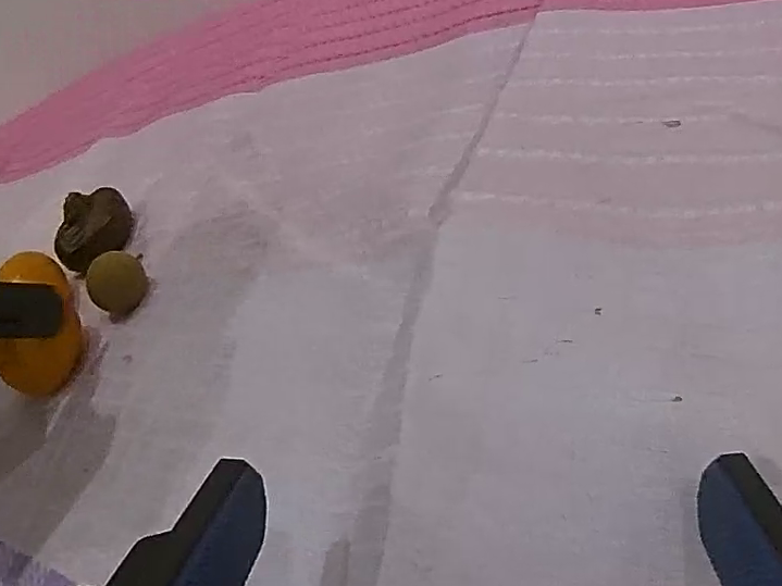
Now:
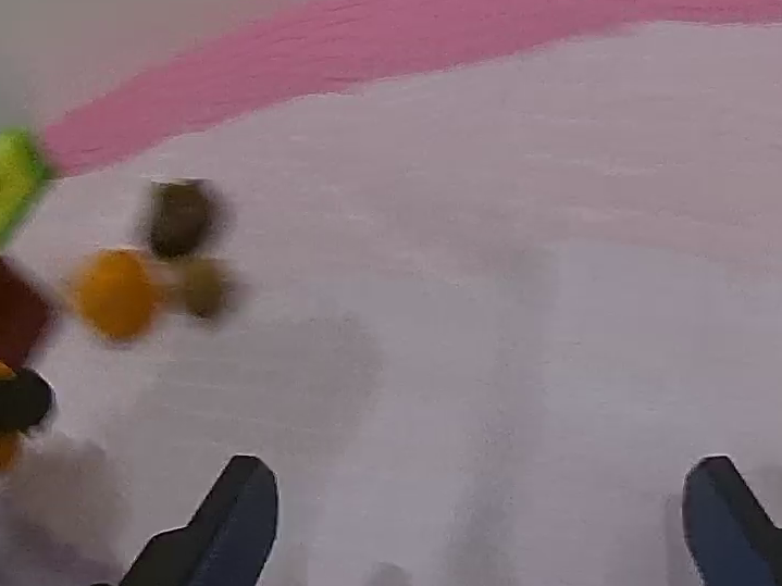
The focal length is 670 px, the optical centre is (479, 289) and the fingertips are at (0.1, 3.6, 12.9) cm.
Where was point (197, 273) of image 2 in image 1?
[114, 274]
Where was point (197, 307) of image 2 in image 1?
[116, 307]
